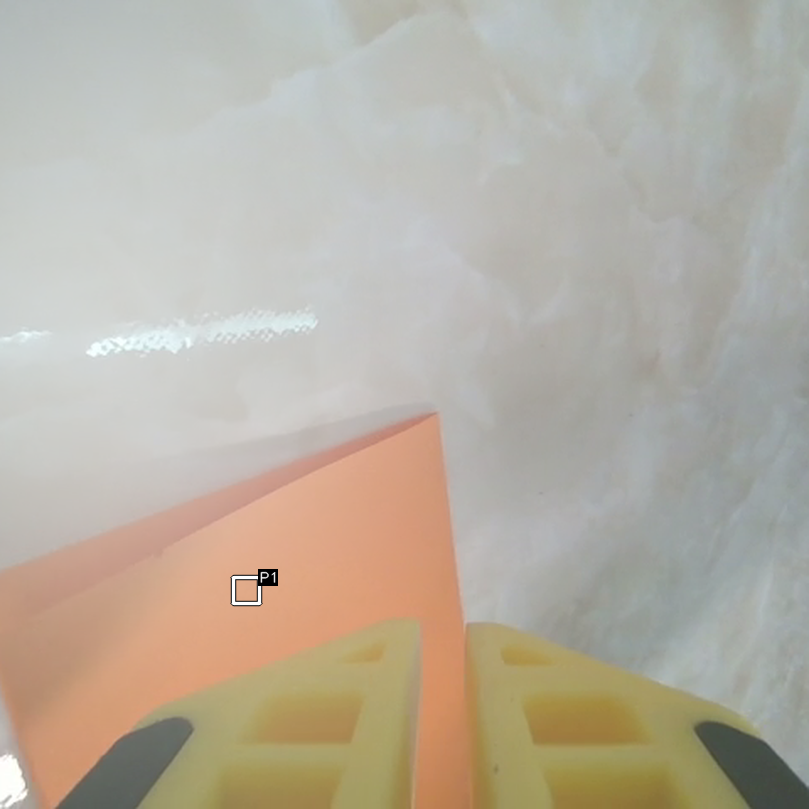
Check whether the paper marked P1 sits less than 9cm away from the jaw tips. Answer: yes
